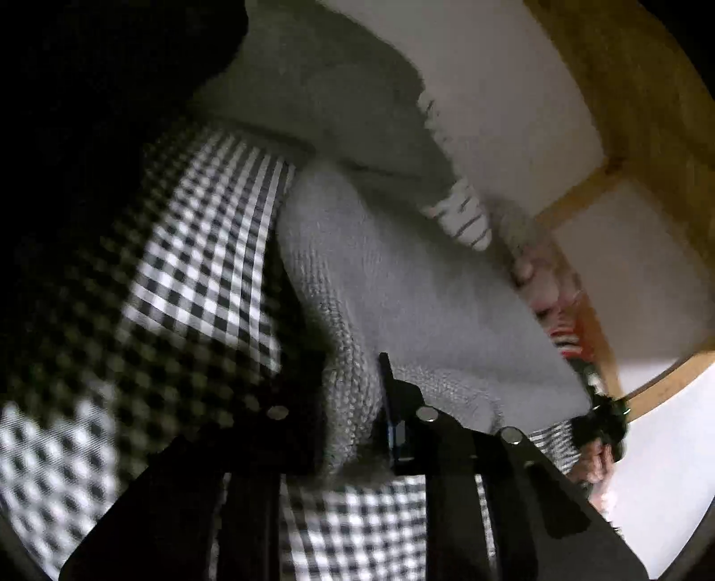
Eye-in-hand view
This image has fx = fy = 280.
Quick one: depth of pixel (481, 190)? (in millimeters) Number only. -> 1201
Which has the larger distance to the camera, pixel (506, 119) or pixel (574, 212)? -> pixel (574, 212)
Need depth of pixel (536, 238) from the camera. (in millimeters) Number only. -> 997
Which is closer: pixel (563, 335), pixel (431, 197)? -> pixel (431, 197)
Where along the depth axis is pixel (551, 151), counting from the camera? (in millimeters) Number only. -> 959
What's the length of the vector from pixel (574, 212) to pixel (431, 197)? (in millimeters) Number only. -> 1330
